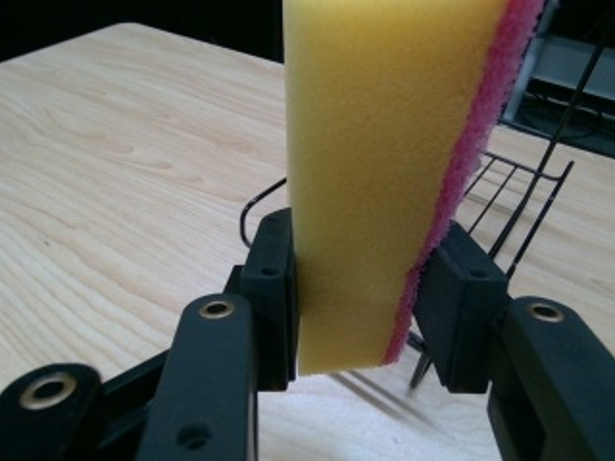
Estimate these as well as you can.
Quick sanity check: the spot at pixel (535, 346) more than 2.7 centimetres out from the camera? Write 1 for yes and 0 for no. 1
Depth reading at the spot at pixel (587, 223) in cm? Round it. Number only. 32
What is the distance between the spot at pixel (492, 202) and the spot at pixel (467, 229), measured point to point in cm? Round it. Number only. 4
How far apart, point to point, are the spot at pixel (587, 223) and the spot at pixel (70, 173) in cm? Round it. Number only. 43
